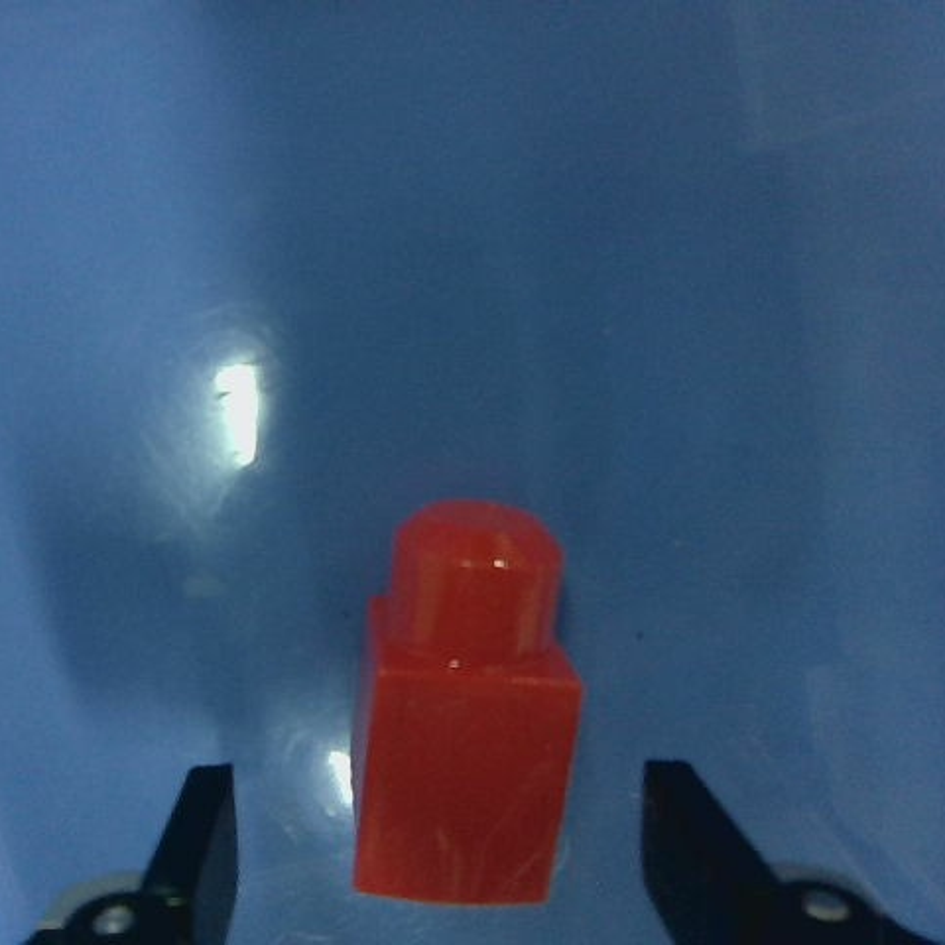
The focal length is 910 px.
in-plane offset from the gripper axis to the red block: 0.4 cm right and 2.7 cm up
